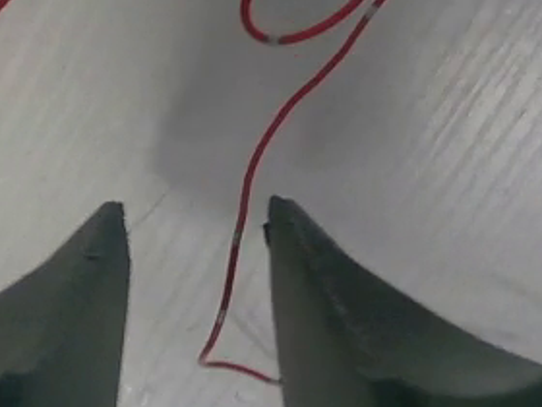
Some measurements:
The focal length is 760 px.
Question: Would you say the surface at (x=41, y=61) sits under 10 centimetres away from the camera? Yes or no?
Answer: No.

